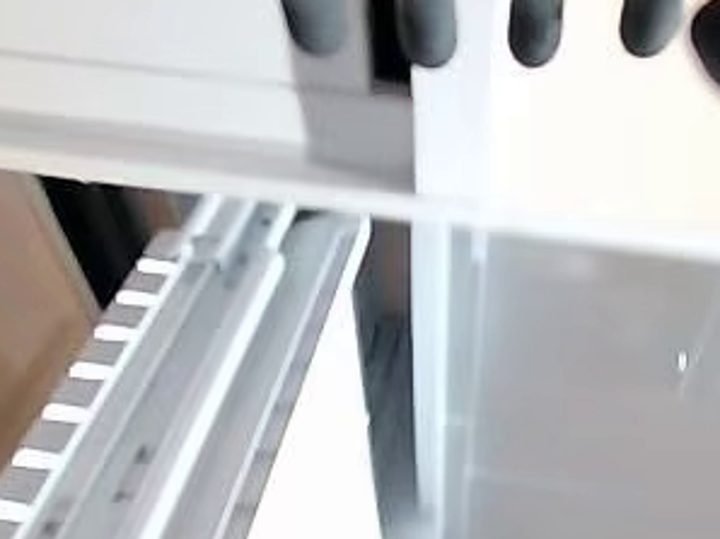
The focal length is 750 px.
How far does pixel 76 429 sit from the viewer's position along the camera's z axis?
1.558ft

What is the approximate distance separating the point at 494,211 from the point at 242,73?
159mm

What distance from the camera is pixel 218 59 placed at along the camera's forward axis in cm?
43.8

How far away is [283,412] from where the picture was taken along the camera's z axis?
443 mm

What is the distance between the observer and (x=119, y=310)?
1.769 ft

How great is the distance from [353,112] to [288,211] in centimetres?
14.6

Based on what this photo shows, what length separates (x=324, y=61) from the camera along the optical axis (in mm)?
421

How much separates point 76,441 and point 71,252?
0.225m

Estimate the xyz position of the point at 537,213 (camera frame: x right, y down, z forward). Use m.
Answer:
(0.103, -0.033, 0.432)

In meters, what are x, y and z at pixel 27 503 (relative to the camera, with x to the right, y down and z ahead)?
(-0.172, 0.125, 0.447)

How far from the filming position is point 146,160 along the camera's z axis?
0.479m

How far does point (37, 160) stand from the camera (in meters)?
0.497

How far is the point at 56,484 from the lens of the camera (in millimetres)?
451

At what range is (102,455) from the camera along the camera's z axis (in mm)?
455

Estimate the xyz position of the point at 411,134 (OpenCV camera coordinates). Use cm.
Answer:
(3.1, -7.8, 43.7)

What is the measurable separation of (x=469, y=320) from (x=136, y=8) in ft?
1.000
